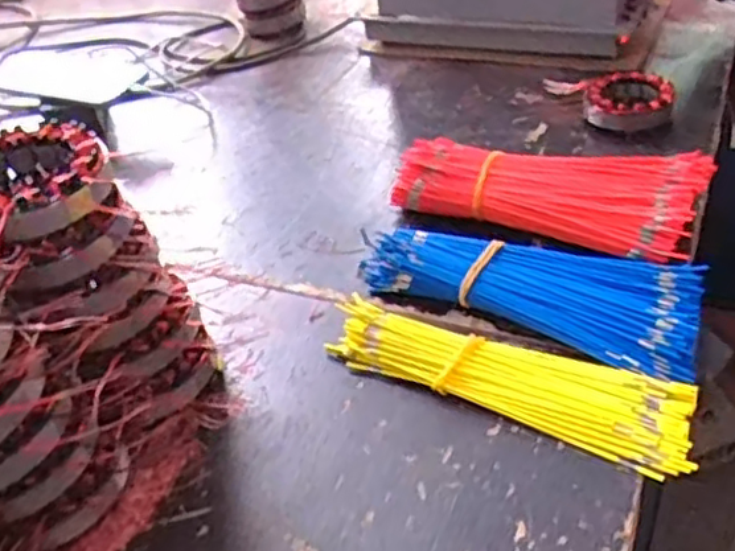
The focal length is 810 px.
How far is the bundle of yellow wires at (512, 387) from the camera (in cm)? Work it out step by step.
Edge pixels: (327, 345), (688, 442)
Physical span ≈ 24.4 cm
Span in the image = √((688 − 327)² + (442 − 345)²) = 374 px
Depth = focal length × physical span / span in the image = 810 × 24.4 / 374 = 52.8 cm
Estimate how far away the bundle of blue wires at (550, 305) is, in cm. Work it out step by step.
Edge pixels: (361, 279), (700, 323)
Physical span ≈ 25.0 cm
Span in the image = √((700 − 361)² + (323 − 279)²) = 342 px
Depth = focal length × physical span / span in the image = 810 × 25.0 / 342 = 59.2 cm
